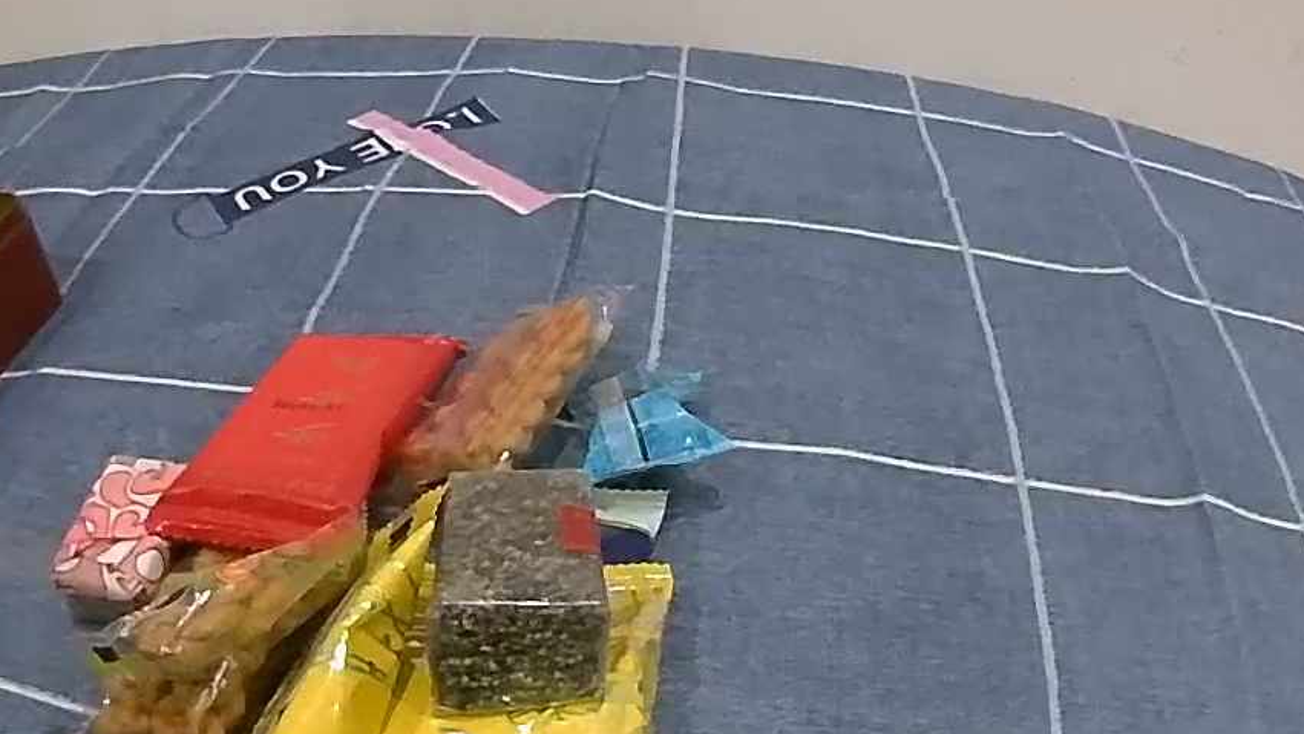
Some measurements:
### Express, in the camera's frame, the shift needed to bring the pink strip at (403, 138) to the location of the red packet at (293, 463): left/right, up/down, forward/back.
0.6 cm left; 15.8 cm down; 16.7 cm back.

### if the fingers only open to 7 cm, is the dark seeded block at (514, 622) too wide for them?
Nope.

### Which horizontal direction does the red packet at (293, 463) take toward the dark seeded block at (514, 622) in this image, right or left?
Right.

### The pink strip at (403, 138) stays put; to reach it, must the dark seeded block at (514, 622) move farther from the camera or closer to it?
Farther.

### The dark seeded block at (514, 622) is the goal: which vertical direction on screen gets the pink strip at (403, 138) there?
Down.

